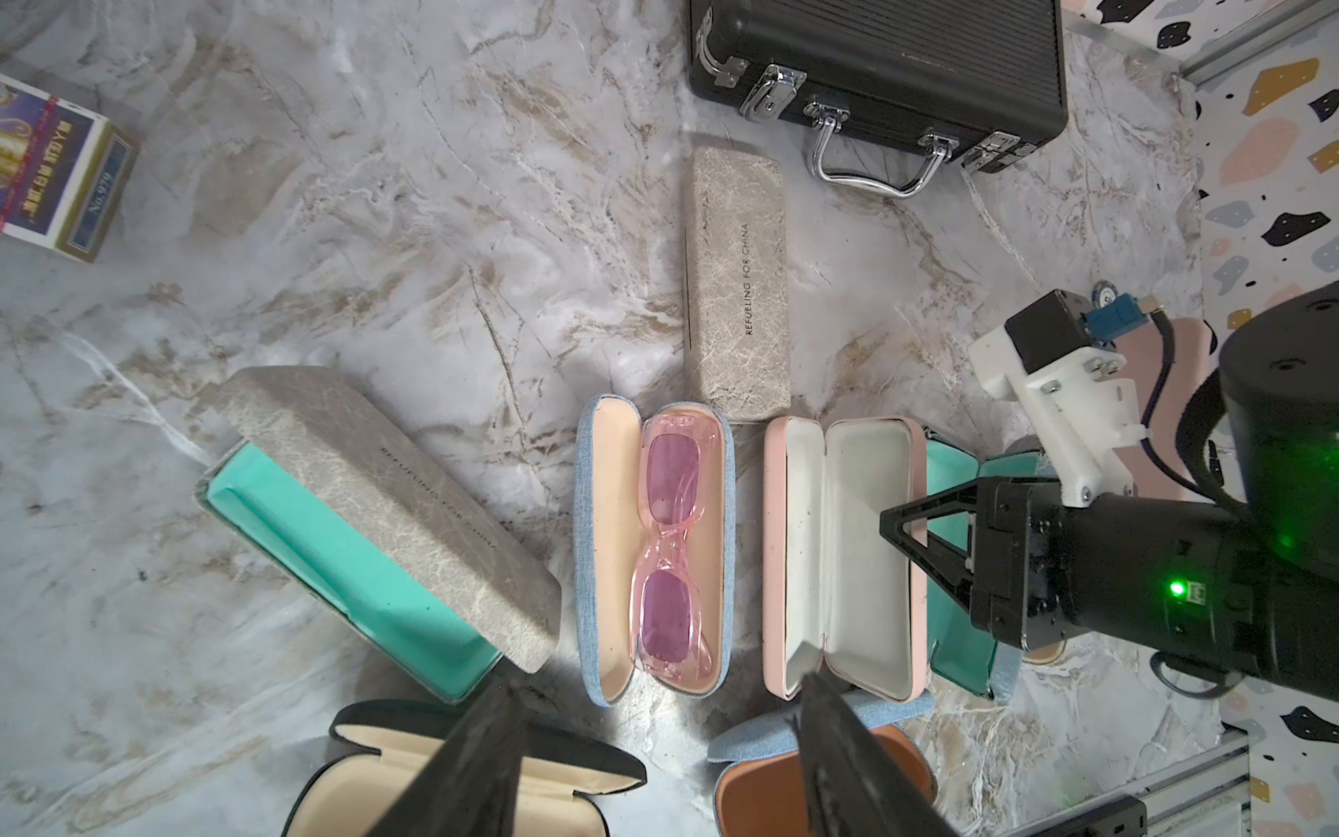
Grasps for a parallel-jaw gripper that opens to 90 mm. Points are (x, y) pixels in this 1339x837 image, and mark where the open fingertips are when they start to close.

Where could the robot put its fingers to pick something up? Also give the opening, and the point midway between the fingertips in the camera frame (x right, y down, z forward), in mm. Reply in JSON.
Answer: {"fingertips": [[513, 748], [645, 757]], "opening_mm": 77, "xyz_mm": [-45, 168, 266]}

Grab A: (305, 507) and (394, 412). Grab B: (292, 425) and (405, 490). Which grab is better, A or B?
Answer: A

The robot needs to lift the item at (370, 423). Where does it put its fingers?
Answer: [[374, 560], [455, 476]]

